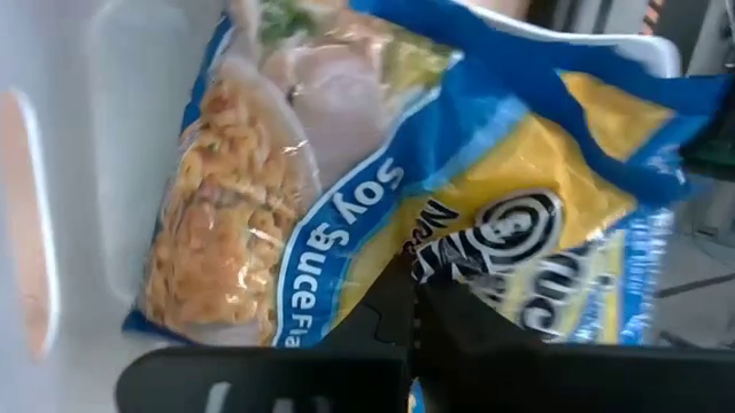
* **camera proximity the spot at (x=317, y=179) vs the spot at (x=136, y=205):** spot at (x=317, y=179)
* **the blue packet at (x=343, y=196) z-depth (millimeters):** 107
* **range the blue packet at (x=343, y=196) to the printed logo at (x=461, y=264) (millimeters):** 38
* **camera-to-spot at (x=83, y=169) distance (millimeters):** 125
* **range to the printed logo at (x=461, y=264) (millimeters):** 98
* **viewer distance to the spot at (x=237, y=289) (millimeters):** 109
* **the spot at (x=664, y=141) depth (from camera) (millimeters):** 105
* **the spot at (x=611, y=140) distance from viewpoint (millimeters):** 106
